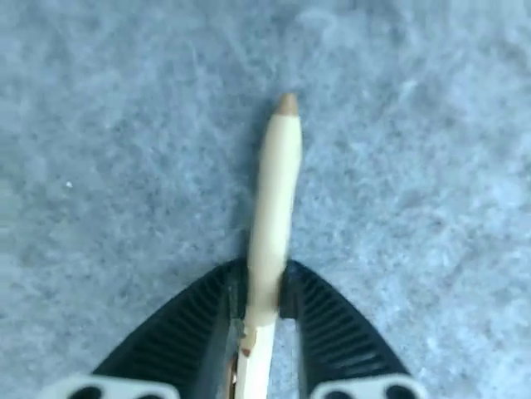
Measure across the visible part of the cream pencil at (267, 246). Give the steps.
True size: about 1.1 cm
Endpoints: (249, 244), (287, 249)
Size in the image = sqrt((287 - 249)^2 + (249 - 244)^2) = 38 px
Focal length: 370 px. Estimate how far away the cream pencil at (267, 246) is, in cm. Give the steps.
Distance from the camera = focal length * true size / size in the image = 370 * 1.1 / 38 = 10.7 cm
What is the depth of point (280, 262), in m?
0.11
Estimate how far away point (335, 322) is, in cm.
9.3
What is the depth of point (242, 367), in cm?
11.8
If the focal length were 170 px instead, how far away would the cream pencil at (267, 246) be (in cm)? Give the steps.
Distance from the camera = focal length * true size / size in the image = 170 * 1.1 / 38 = 4.9 cm
